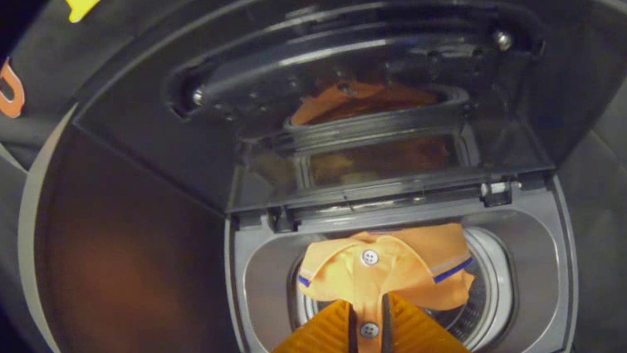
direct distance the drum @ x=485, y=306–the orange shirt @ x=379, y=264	7in
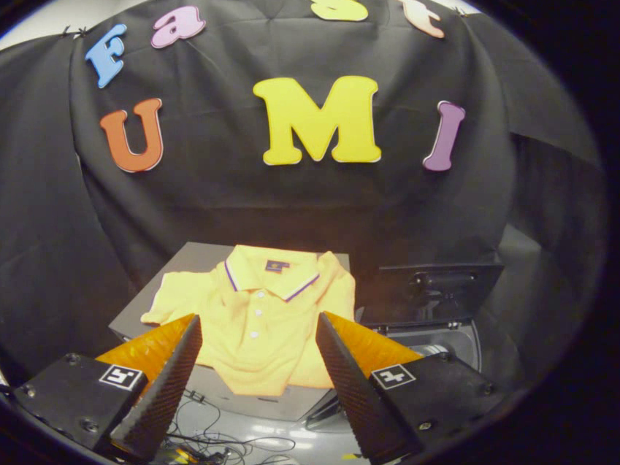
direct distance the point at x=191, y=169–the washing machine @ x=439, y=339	38in
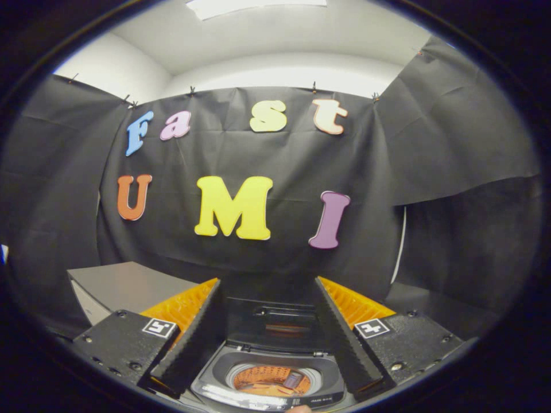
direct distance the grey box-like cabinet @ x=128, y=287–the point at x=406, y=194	40in
